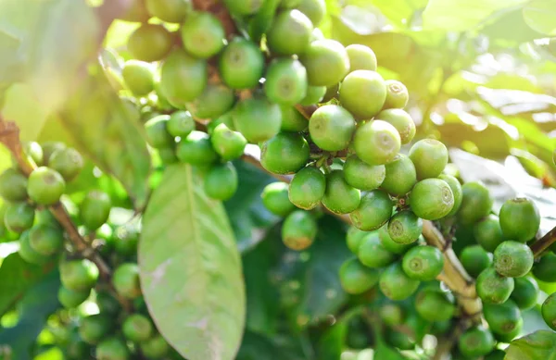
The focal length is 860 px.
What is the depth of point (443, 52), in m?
0.423
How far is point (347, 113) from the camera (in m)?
0.245
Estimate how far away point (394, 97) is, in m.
0.257
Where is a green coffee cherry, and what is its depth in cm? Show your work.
Location: (241, 64)
Edges: (240, 89), (243, 38)
Span in pixels = √((243 - 240)² + (89 - 38)²) = 51 px
Physical span ≈ 1.3 cm
Depth = focal length · physical span / span in pixels = 860 · 1.3 / 51 = 21.9 cm
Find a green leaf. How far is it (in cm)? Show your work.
Location: (109, 134)
Edges: (82, 84), (145, 203)
Span in pixels = √((145 - 82)² + (203 - 84)²) = 135 px
Physical span ≈ 5.2 cm
Depth = focal length · physical span / span in pixels = 860 · 5.2 / 135 = 33.1 cm
